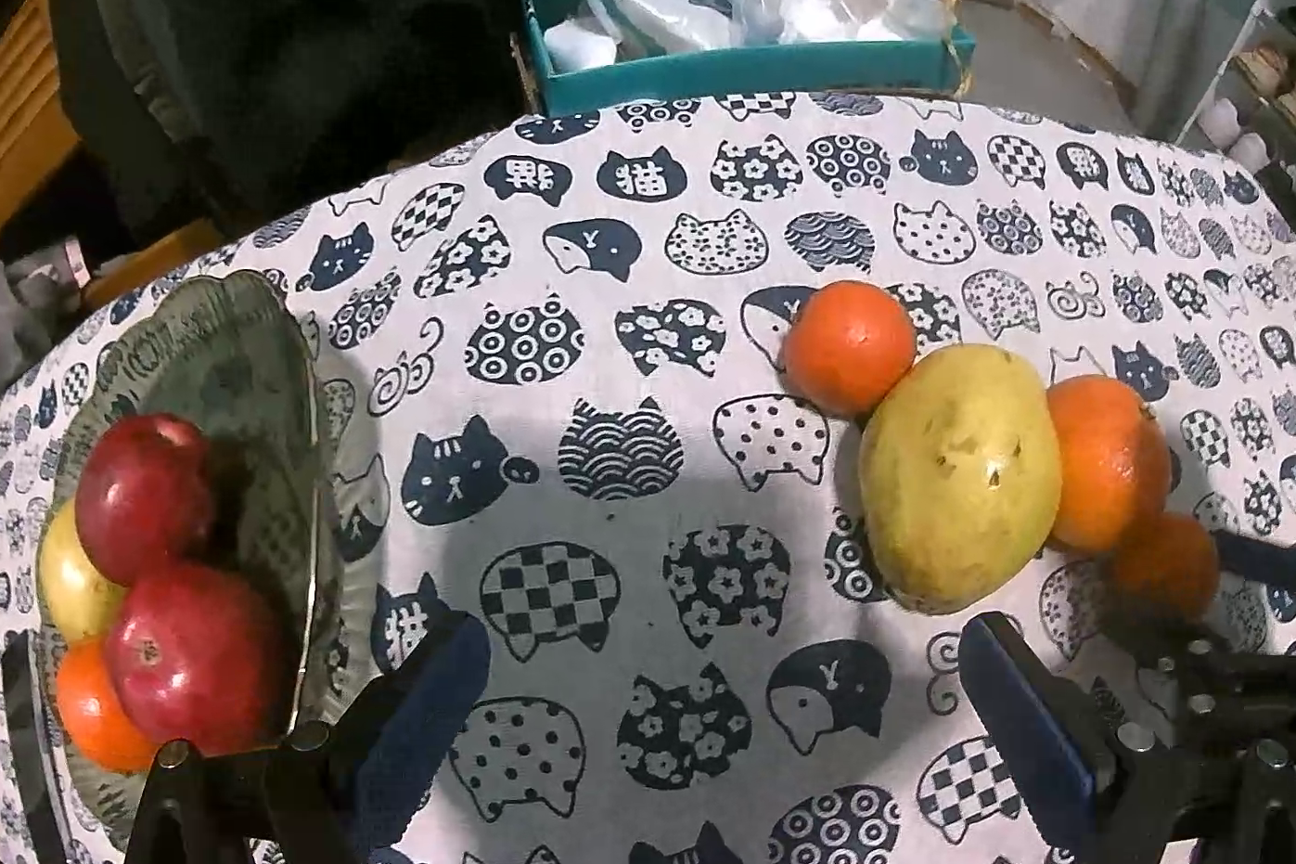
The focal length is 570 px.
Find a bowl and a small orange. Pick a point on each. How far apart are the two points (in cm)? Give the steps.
Bowl: pixel (242, 366), depth ≈ 20.2 cm
Small orange: pixel (851, 341), depth ≈ 17.0 cm
Difference in the image plane ≈ 27.3 cm
Depth difference = 20.2 - 17.0 = 3.2 cm
Total distance = √(difference in the image plane² + depth difference²) = √(27.3² + 3.2²) = 27.5 cm
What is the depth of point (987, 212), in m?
0.248
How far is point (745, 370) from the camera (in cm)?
20.4
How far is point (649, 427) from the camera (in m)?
0.185
